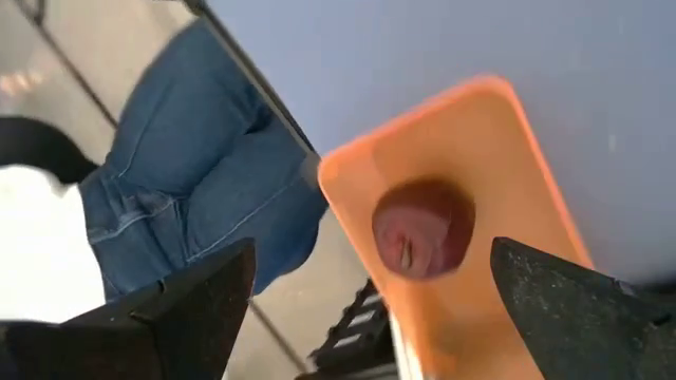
[request] Relative to the TCP, is the orange tray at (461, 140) off to the right?
[reply] Yes
[request] Where is the orange tray vertically relative to where my hand is pointing, in the wrist camera image? (Unit: millimeters)
[reply] up: 6
[request] The orange tray — how far ahead of the fingertips along the approach axis? (Unit: millimeters)
[reply] 138
